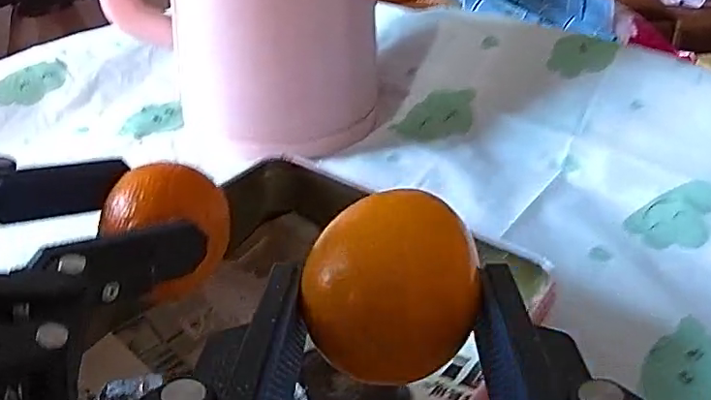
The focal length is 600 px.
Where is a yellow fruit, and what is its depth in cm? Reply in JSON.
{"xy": [391, 289], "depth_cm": 10.2}
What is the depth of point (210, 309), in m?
0.250
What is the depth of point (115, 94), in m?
0.433
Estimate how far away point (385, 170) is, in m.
0.357
